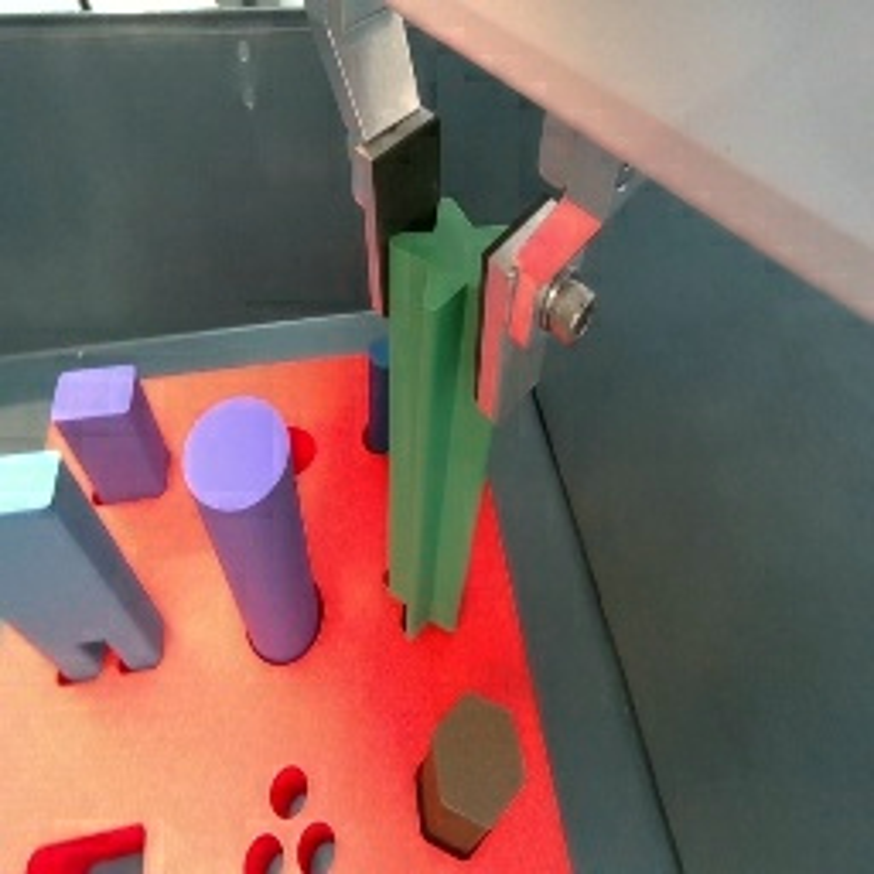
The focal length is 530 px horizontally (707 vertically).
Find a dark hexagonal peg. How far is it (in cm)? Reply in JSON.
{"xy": [472, 773], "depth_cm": 17.6}
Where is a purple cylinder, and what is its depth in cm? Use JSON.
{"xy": [237, 462], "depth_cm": 16.4}
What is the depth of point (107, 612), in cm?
19.8
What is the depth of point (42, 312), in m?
0.35
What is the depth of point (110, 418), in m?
0.23
